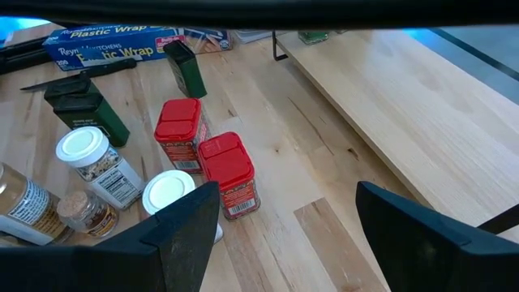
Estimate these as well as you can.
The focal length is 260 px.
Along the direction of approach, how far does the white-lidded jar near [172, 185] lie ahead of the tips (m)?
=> 0.101
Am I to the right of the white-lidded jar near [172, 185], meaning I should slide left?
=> Yep
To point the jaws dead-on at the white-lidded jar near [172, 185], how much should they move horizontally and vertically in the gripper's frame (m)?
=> left 0.089, down 0.052
